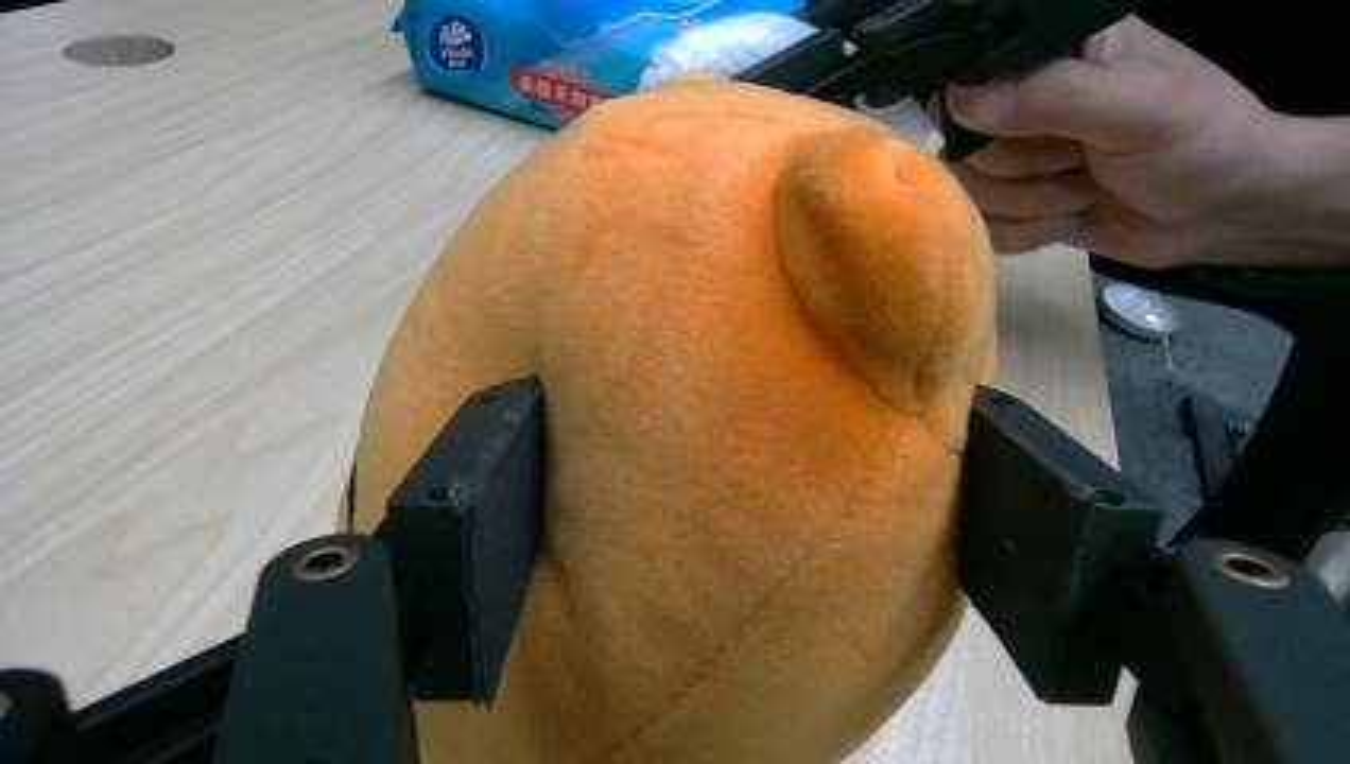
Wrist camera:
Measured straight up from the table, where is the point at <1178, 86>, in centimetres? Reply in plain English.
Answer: It's 11 centimetres up.
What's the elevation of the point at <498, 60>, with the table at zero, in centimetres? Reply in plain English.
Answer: It's 3 centimetres up.
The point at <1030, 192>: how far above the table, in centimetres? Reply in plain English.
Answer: Its height is 7 centimetres.
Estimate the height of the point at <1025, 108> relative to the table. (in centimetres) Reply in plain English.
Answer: It's 10 centimetres up.
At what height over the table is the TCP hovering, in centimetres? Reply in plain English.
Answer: The drop is 8 centimetres.
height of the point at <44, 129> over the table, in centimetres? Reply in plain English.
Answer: It's 0 centimetres up.
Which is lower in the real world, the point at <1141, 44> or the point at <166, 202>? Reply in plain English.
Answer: It's the point at <166, 202>.
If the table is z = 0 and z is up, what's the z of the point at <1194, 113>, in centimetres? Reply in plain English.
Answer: Its height is 10 centimetres.
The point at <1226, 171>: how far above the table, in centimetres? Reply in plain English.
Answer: Its height is 9 centimetres.
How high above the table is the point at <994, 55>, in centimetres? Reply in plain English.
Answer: It's 11 centimetres up.
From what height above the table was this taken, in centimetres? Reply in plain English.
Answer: The camera is at 16 centimetres.
